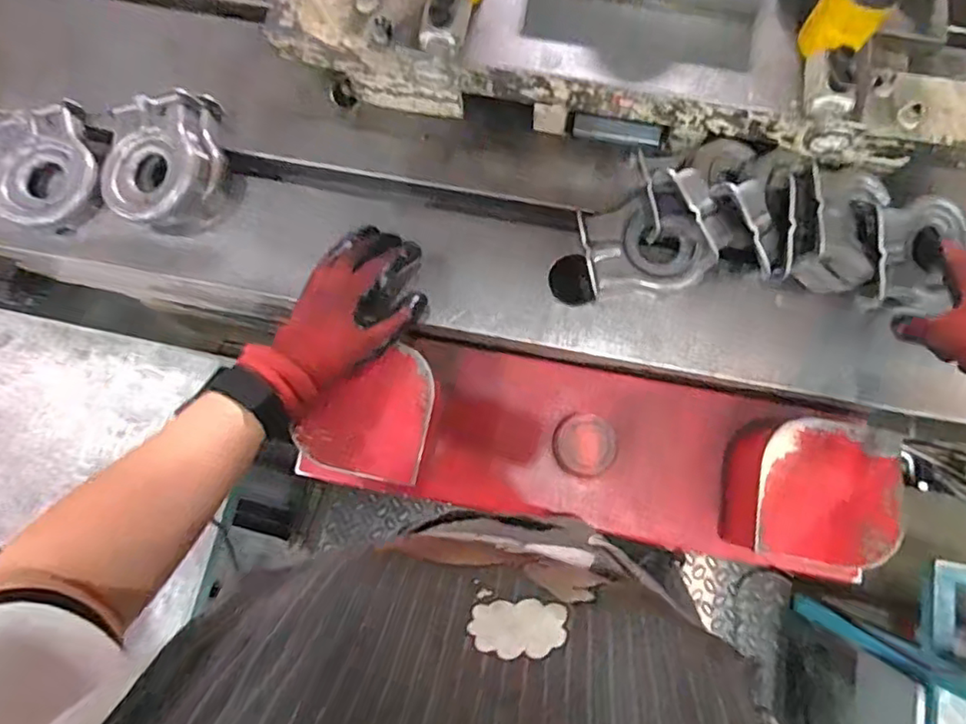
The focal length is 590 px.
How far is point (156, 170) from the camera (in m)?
0.552
